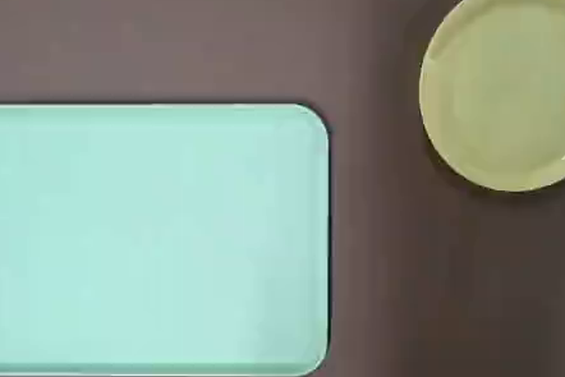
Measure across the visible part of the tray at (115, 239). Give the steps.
Actual size: about 27.0 cm
Edge pixels: (122, 105), (122, 373)
Apparent size = 373 - 105 = 268 px
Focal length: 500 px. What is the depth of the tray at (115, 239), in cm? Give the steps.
Depth = focal length * actual size / apparent size = 500 * 27.0 / 268 = 50.4 cm
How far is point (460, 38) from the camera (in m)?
0.441
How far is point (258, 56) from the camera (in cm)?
45.1
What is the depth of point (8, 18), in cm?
44.1
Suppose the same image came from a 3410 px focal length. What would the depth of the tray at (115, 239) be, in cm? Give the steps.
Depth = focal length * actual size / apparent size = 3410 * 27.0 / 268 = 343.5 cm
